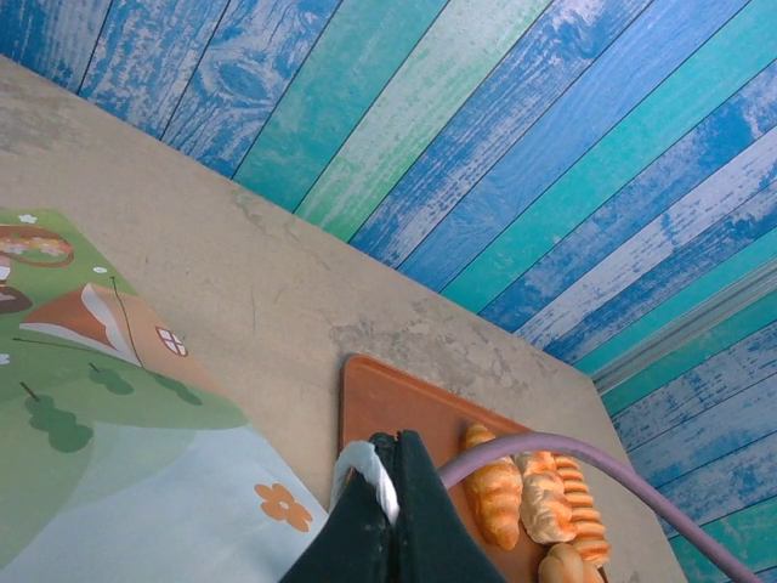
How far should you strafe to line up with the croissant at pixel (x=492, y=486)?
a. left by 4.1 inches
b. right by 4.1 inches
Answer: b. right by 4.1 inches
